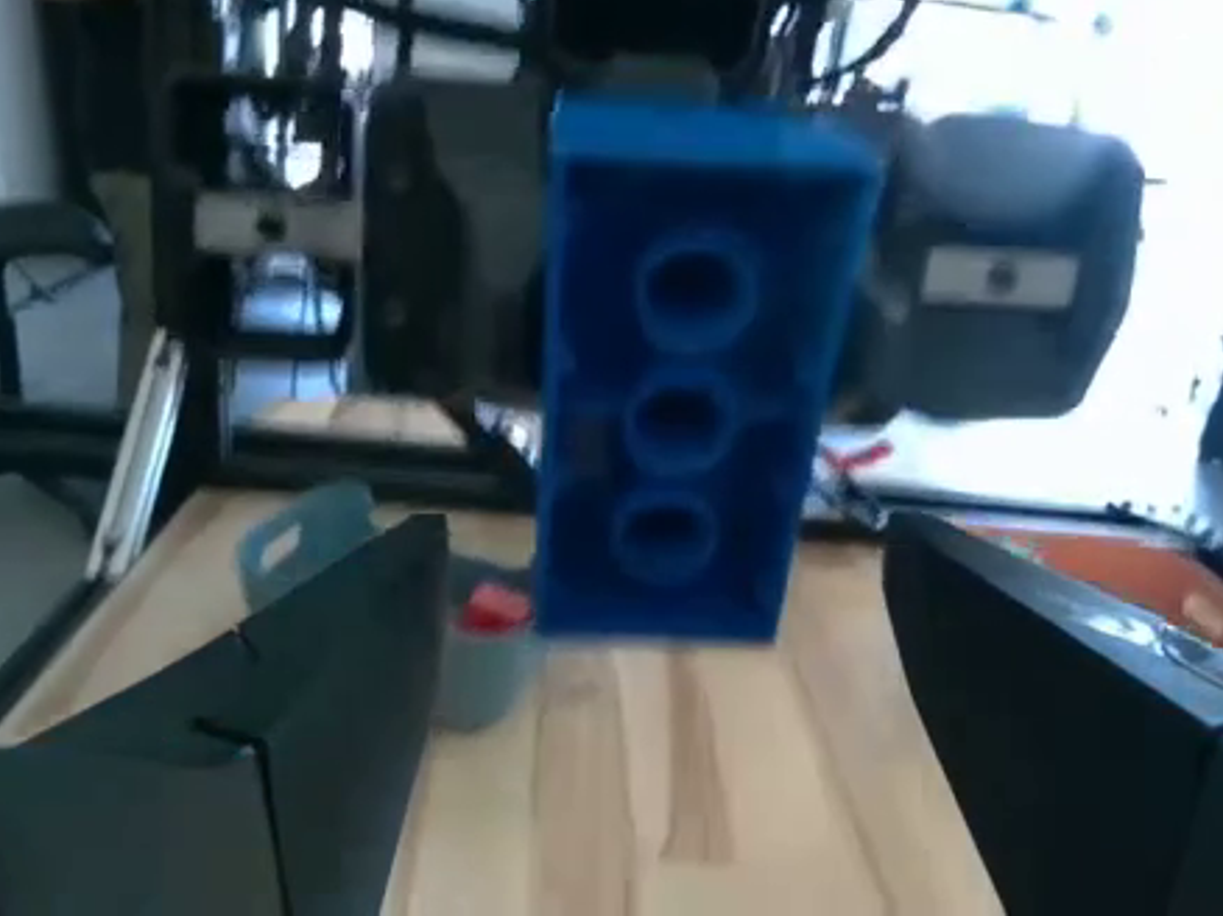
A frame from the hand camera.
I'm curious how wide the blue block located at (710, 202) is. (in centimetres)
3.1
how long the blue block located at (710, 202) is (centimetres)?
6.1
